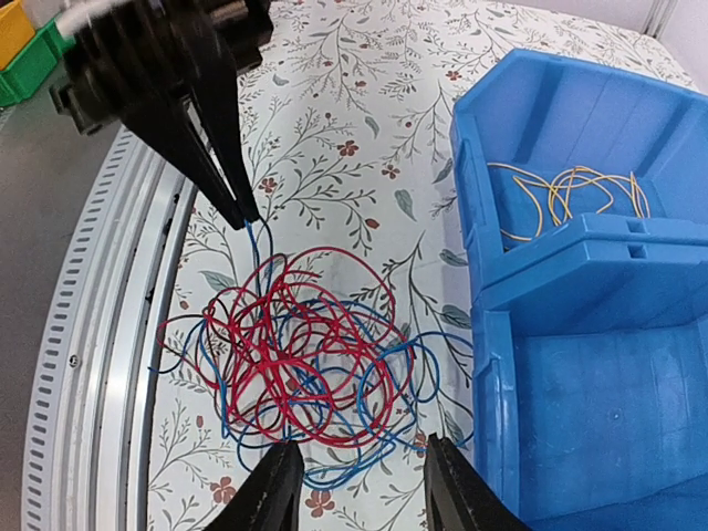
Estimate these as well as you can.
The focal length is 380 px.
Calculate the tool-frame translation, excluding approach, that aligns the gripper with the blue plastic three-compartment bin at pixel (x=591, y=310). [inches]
5.5 right, 0.8 down

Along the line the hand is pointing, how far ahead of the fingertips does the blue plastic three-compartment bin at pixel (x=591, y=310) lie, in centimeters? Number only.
10.1

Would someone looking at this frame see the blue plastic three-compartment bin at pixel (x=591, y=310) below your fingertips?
no

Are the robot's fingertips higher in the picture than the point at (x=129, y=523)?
yes

